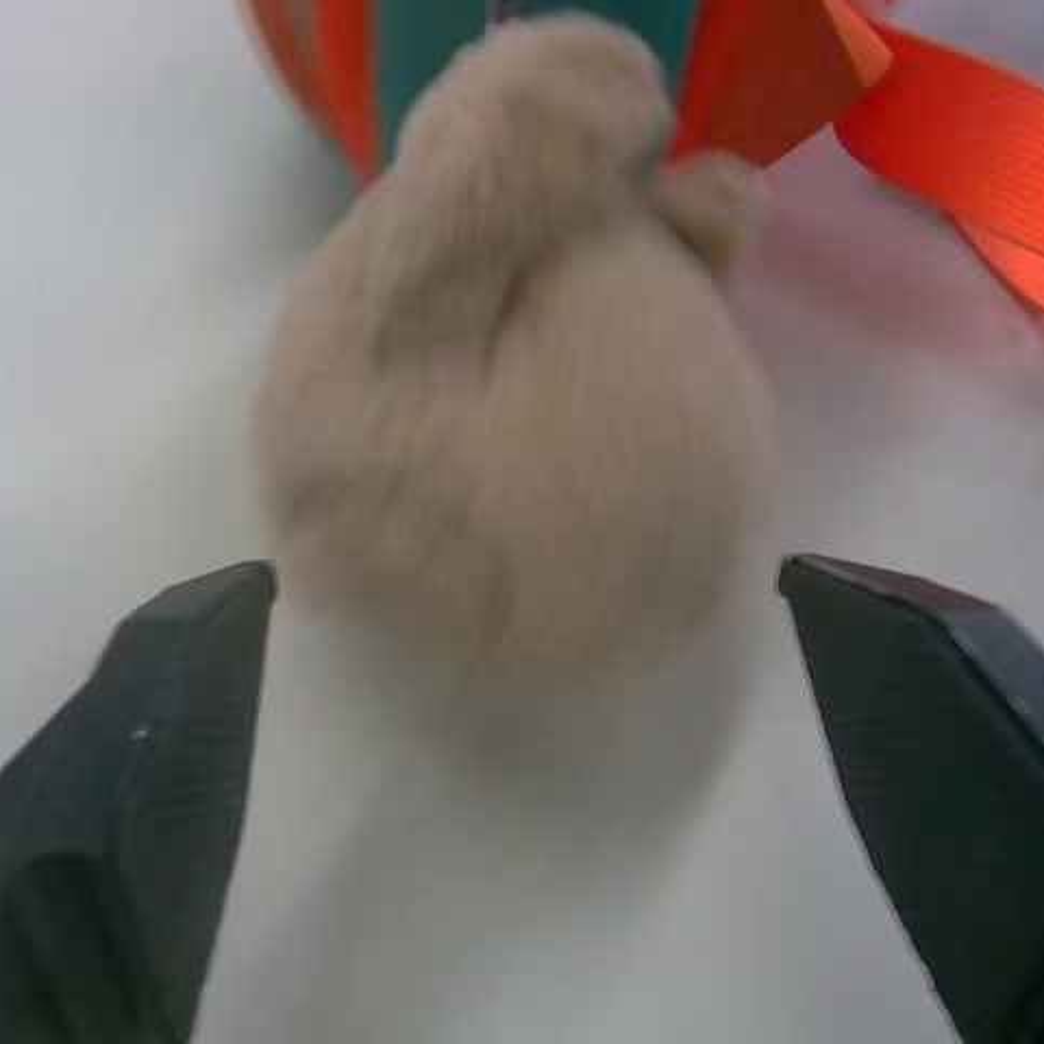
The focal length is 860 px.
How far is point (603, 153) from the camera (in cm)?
10.3
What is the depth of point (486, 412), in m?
0.103
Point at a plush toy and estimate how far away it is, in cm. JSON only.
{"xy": [516, 407], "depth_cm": 10.2}
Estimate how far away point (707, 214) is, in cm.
12.7
